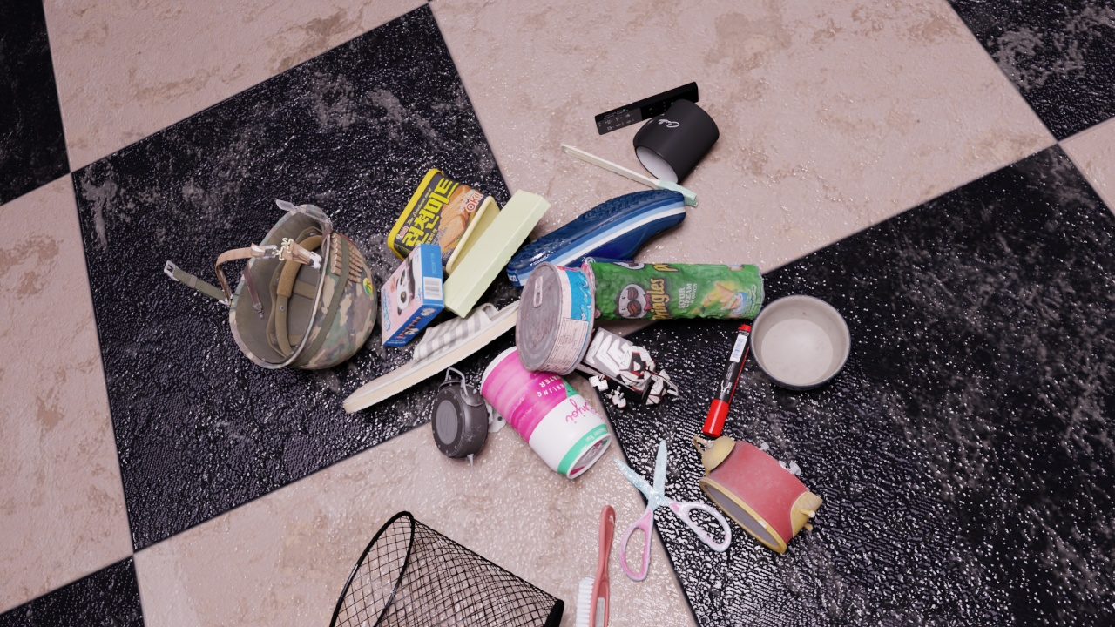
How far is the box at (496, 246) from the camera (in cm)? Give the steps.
Edges: (537, 194), (448, 309)
Physical size ≈ 19.3 cm
Apparent size = √((537 − 448)² + (309 − 194)²) = 145 px
Focal length ≈ 800 px
Distance = focal length × physical size ÷ apparent size = 800 × 19.3 ÷ 145 = 106.5 cm
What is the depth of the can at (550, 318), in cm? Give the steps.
Edges: (556, 265), (556, 374)
Physical size ≈ 12.9 cm
Apparent size = 374 − 265 = 109 px
Distance = focal length × physical size ÷ apparent size = 800 × 12.9 ÷ 109 = 94.7 cm
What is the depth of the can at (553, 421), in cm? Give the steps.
Edges: (495, 358), (595, 462)
Physical size ≈ 18.0 cm
Apparent size = √((595 − 495)² + (462 − 358)²) = 144 px
Distance = focal length × physical size ÷ apparent size = 800 × 18.0 ÷ 144 = 100.0 cm
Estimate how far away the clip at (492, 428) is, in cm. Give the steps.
Edges: (491, 406), (472, 465)
Physical size ≈ 8.1 cm
Apparent size = √((491 − 472)² + (465 − 406)²) = 62 px
Distance = focal length × physical size ÷ apparent size = 800 × 8.1 ÷ 62 = 104.5 cm
